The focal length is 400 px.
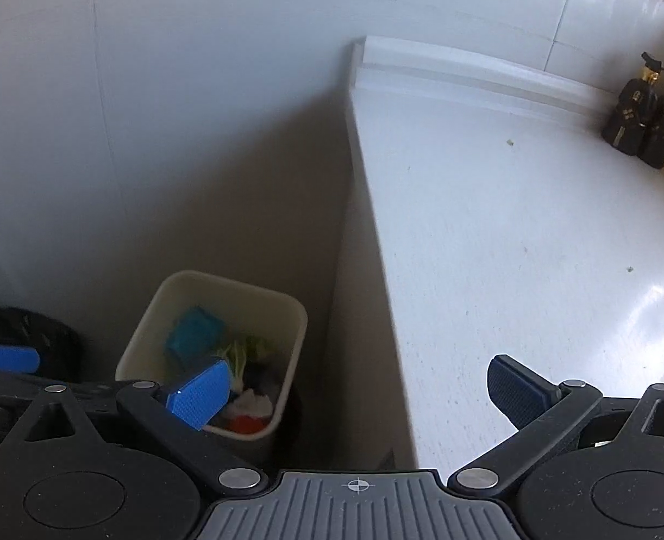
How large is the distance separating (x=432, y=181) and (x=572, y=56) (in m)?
0.296

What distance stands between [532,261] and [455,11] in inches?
11.49

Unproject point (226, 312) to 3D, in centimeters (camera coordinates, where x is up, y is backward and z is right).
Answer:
(-6.0, -55.1, -15.0)

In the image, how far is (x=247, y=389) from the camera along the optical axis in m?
0.541

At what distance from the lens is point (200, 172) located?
492 mm

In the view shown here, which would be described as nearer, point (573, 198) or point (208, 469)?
point (208, 469)

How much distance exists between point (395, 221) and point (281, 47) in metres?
0.254

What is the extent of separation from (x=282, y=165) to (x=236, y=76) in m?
0.131

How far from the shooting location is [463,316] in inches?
8.84

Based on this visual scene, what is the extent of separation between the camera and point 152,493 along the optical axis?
0.164 feet

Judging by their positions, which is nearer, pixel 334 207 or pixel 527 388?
pixel 527 388

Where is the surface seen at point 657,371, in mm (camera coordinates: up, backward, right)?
(-74, -203, 225)

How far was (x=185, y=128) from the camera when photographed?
17.54 inches

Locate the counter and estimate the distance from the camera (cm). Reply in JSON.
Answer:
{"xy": [549, 240], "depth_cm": 29.3}

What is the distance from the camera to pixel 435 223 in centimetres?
28.5

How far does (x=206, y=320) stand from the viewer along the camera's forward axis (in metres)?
0.547

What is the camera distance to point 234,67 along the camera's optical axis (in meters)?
0.396
